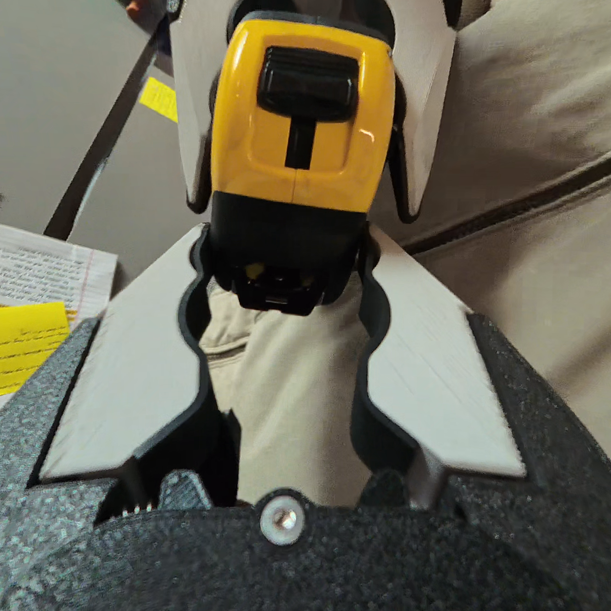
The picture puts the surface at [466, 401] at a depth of 0.075 metres.
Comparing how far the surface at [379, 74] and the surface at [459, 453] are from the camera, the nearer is the surface at [459, 453].
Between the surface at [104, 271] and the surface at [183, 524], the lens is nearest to the surface at [183, 524].
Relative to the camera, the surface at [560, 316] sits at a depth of 0.171 metres.
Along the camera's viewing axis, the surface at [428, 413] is 0.073 metres out.
